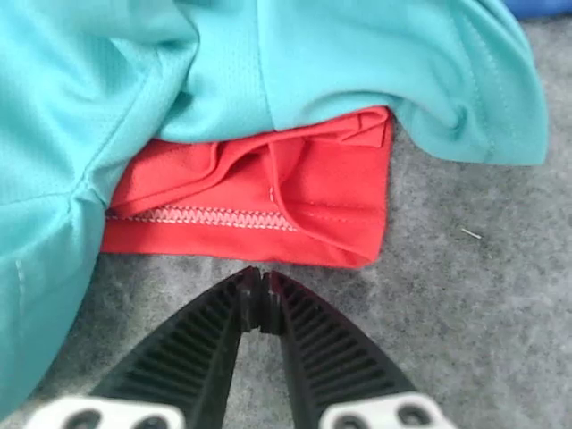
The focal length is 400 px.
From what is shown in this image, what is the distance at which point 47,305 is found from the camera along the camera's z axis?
11.0 centimetres

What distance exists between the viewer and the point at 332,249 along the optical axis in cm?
12.7

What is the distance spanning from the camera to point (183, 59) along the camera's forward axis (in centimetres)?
10.0

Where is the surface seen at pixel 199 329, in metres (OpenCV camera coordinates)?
(-0.023, 0.027, 0.096)

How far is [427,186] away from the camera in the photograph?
140mm

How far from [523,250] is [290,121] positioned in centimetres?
9.4

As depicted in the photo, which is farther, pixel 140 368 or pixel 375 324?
pixel 375 324

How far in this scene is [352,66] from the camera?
105 millimetres

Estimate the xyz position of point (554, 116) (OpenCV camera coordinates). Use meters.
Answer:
(0.093, -0.035, 0.144)

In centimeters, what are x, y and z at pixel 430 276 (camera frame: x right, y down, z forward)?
(4.6, 2.1, 13.6)

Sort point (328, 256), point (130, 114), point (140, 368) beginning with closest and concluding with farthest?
point (140, 368)
point (130, 114)
point (328, 256)

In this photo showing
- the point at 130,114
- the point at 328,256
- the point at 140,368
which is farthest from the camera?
the point at 328,256

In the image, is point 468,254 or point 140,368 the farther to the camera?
point 468,254

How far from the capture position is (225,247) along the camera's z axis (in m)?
0.129

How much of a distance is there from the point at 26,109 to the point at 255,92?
0.063m

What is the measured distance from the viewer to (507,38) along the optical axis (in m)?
0.114

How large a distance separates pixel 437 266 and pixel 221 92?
90 millimetres

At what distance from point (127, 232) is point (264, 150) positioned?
5.1 centimetres

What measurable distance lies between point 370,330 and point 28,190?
10.9 cm

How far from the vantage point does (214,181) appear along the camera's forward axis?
0.125 meters

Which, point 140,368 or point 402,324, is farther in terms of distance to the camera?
point 402,324

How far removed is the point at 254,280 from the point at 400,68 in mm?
74

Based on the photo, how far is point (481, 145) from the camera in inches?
4.82
